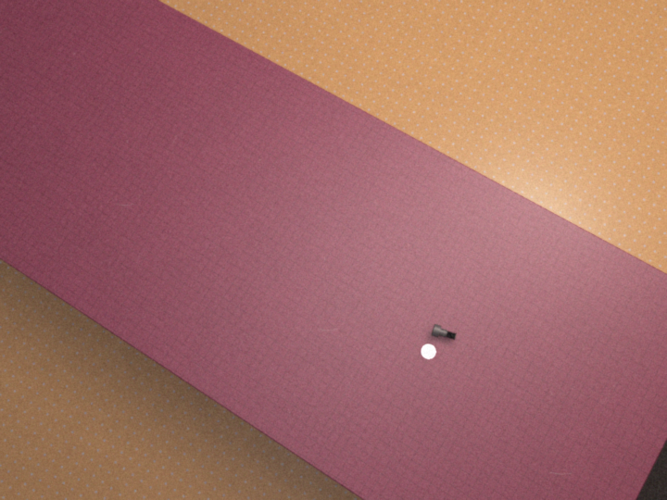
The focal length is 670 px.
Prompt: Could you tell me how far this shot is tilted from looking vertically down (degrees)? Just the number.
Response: 14

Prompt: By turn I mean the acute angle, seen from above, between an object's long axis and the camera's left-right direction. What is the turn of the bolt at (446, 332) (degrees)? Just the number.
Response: 18

